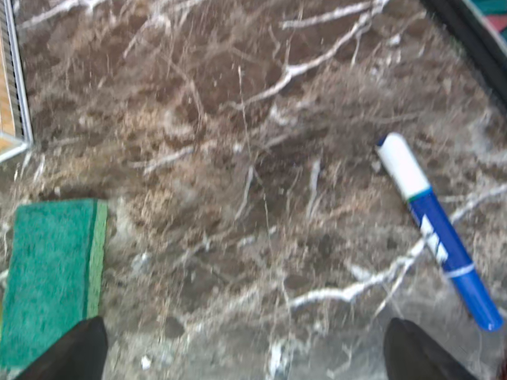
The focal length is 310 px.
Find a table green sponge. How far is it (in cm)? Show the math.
Position in the image: (54, 279)
Endpoints: (7, 278), (99, 289)
Size in pixels = sqrt((99 - 7)^2 + (289 - 278)^2) = 93 px
Real size: about 7.5 cm
Distance from the camera = focal length * real size / size in pixels = 310 * 7.5 / 93 = 25.0 cm
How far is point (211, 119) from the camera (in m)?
0.28
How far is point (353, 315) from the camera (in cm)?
21.7
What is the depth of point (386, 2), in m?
0.28
